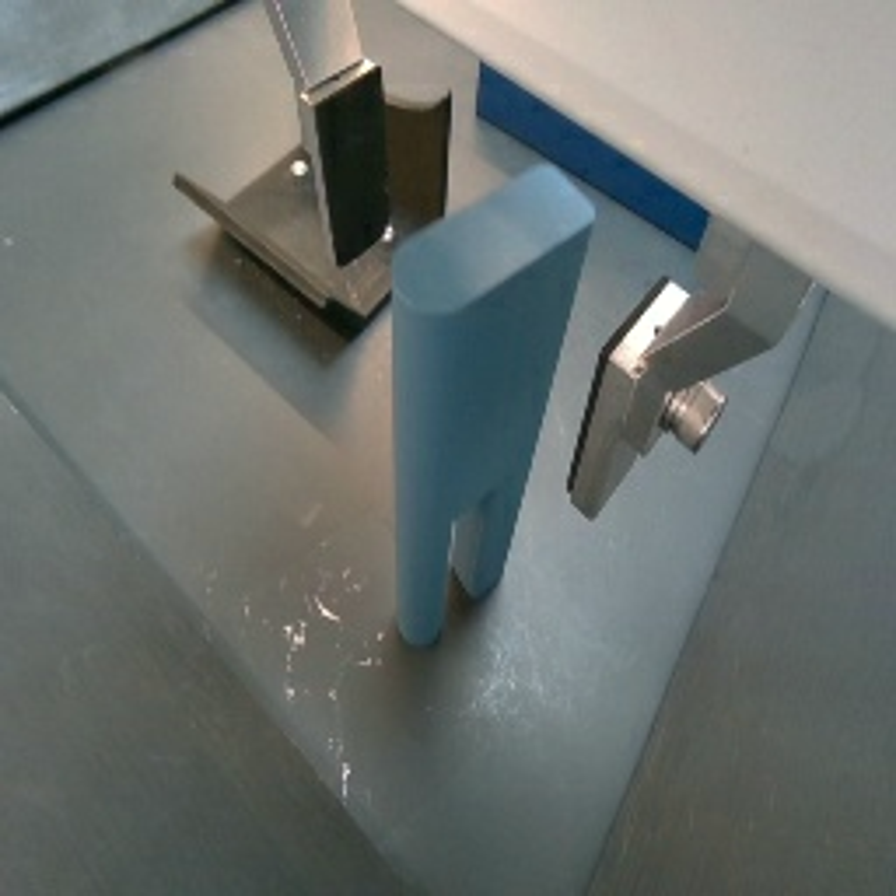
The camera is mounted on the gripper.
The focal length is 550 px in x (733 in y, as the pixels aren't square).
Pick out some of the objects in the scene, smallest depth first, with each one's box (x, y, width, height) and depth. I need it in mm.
blue plastic block: [392, 164, 203, 480], 118 mm
dark metal bracket: [175, 91, 277, 238], 343 mm
blue plastic block: [476, 66, 231, 182], 400 mm

